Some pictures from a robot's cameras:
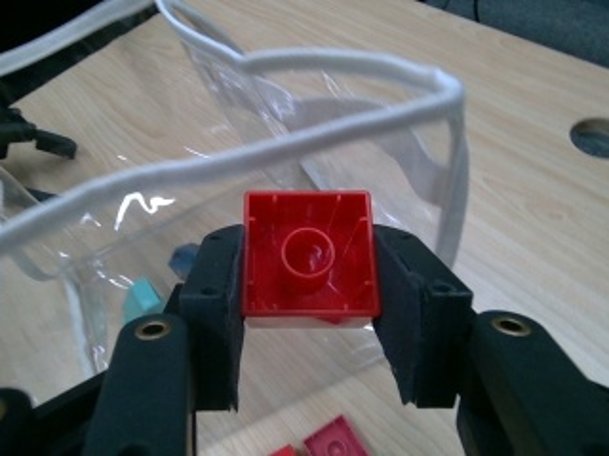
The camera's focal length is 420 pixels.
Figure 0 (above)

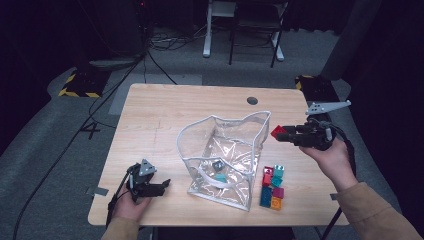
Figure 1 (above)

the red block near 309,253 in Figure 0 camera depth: 107 millimetres
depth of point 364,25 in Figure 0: 500 millimetres
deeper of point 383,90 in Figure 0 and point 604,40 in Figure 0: point 604,40 in Figure 0
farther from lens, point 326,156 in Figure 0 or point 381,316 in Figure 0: point 326,156 in Figure 0
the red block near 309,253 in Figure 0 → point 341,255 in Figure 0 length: 9 millimetres
